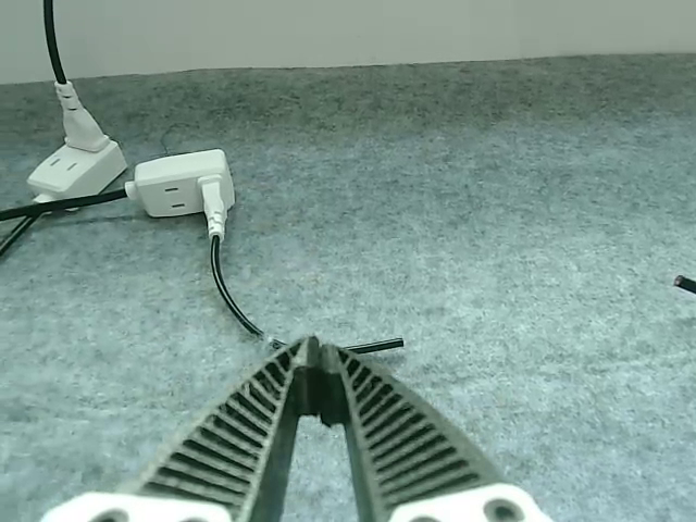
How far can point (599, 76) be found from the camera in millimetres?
410

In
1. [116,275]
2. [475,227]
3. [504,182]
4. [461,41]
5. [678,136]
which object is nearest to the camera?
[116,275]

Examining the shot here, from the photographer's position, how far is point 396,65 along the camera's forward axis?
1.376 feet

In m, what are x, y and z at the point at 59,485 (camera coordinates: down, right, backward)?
(0.083, -0.111, -0.181)

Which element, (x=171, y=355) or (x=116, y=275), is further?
(x=116, y=275)

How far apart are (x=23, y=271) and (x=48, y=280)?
0.67 inches

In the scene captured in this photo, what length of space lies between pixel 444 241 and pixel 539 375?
0.292ft

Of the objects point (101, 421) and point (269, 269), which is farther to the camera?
point (269, 269)

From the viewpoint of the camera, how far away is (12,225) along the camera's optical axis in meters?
0.279

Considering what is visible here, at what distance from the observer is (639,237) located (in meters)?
0.275

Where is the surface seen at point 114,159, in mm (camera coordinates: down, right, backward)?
(-63, -151, -303)

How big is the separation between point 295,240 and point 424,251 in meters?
0.071

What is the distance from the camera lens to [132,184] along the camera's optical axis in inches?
10.67

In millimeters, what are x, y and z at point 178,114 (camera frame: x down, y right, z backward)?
(-108, -133, -360)

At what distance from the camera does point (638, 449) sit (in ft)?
0.630

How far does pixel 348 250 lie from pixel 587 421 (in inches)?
5.44

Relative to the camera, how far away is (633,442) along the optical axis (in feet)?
0.636

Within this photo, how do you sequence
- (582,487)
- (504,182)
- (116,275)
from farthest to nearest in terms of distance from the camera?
(504,182) → (116,275) → (582,487)

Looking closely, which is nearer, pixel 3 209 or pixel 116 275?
pixel 116 275

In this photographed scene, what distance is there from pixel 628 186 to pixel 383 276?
17.4 centimetres

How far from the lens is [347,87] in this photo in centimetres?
39.1

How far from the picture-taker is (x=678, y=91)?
39.6 centimetres

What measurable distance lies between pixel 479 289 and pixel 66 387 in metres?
0.192
